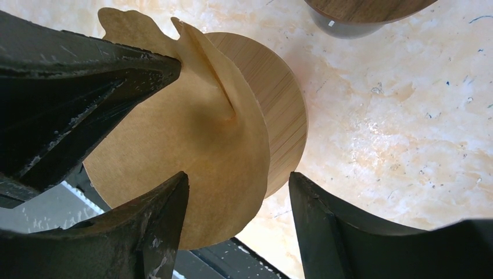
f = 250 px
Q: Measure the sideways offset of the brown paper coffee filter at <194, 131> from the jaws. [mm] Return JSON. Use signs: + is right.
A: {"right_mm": -30}
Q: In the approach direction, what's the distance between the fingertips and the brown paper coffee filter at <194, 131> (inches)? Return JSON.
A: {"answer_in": 1.2}
